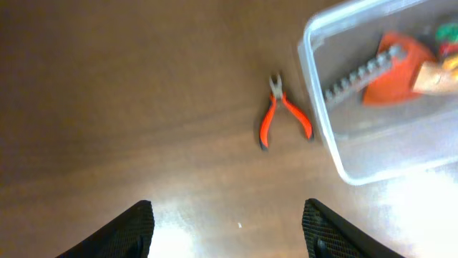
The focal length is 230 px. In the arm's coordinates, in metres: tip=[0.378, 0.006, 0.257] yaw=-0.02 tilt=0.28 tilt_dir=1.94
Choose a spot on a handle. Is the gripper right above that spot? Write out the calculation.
Handle: pixel (273, 107)
Going straight down, the gripper lands at: (248, 117)
Error right in the image ≈ 0.036 m
Error up in the image ≈ 0.018 m
Image right, in the arm's axes = (cos(yaw), sin(yaw)) = (cos(-0.02), sin(-0.02)) = (1.000, -0.020)
Image up, in the arm's axes = (-sin(yaw), cos(yaw)) = (0.020, 1.000)
Move = error right * image right + error up * image up = 0.036 * (1.000, -0.020) + 0.018 * (0.020, 1.000) = (0.036, 0.017) m
Target = tip + move = (0.378, 0.006) + (0.036, 0.017) = (0.414, 0.023) m
Distance to move = sqrt(0.036^2 + 0.017^2) = 0.040 m
Lined up (within 0.02 m)? 0.040 >= 0.02, so no
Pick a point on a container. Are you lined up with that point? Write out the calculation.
Container: pixel (390, 142)
Going straight down, the gripper lands at: (248, 117)
Error right in the image ≈ 0.214 m
Error up in the image ≈ -0.031 m
Image right, in the arm's axes = (cos(yaw), sin(yaw)) = (cos(-0.02), sin(-0.02)) = (1.000, -0.020)
Image up, in the arm's axes = (-sin(yaw), cos(yaw)) = (0.020, 1.000)
Move = error right * image right + error up * image up = 0.214 * (1.000, -0.020) + (-0.031) * (0.020, 1.000) = (0.213, -0.035) m
Target = tip + move = (0.378, 0.006) + (0.213, -0.035) = (0.591, -0.029) m
Distance to move = sqrt(0.213^2 + (-0.035)^2) = 0.216 m
Lined up (within 0.02 m)? 0.216 >= 0.02, so no
